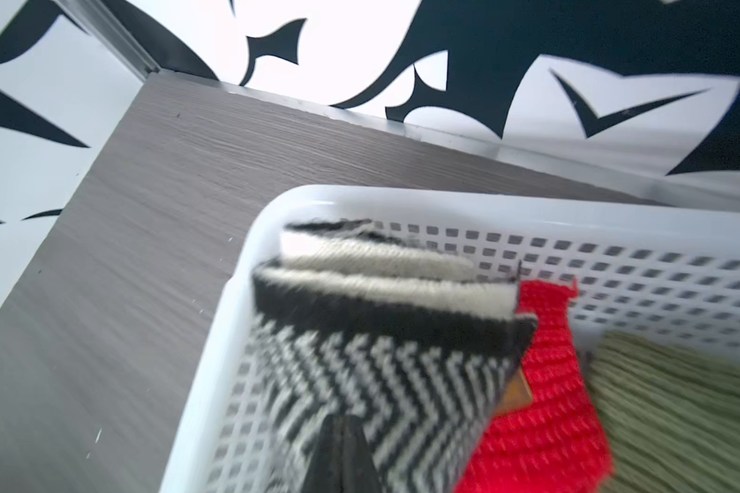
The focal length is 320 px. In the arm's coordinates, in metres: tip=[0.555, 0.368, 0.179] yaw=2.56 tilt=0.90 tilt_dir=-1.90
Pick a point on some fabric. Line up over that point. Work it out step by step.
Fabric: pixel (710, 426)
Going straight down, the gripper lands at: (355, 428)
Error right in the picture ≈ 0.133 m
Error up in the picture ≈ -0.001 m
Picture right, in the arm's axes = (cos(yaw), sin(yaw)) = (cos(2.56), sin(2.56)) = (-0.836, 0.549)
Picture up, in the arm's axes = (-sin(yaw), cos(yaw)) = (-0.549, -0.836)
Move = error right × picture right + error up × picture up = 0.133 × (-0.836, 0.549) + (-0.001) × (-0.549, -0.836) = (-0.111, 0.074) m
New position = tip + move = (0.555, 0.368) + (-0.111, 0.074) = (0.444, 0.442) m
Distance to move = √((-0.111)² + 0.074²) = 0.133 m
Already lined up (within 0.02 m)? 0.133 ≥ 0.02, so no
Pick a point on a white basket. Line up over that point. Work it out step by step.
White basket: pixel (704, 279)
Going straight down, the gripper lands at: (355, 428)
Error right in the picture ≈ 0.141 m
Error up in the picture ≈ 0.055 m
Picture right, in the arm's axes = (cos(yaw), sin(yaw)) = (cos(2.56), sin(2.56)) = (-0.836, 0.549)
Picture up, in the arm's axes = (-sin(yaw), cos(yaw)) = (-0.549, -0.836)
Move = error right × picture right + error up × picture up = 0.141 × (-0.836, 0.549) + 0.055 × (-0.549, -0.836) = (-0.148, 0.031) m
New position = tip + move = (0.555, 0.368) + (-0.148, 0.031) = (0.407, 0.399) m
Distance to move = √((-0.148)² + 0.031²) = 0.151 m
Already lined up (within 0.02 m)? 0.151 ≥ 0.02, so no
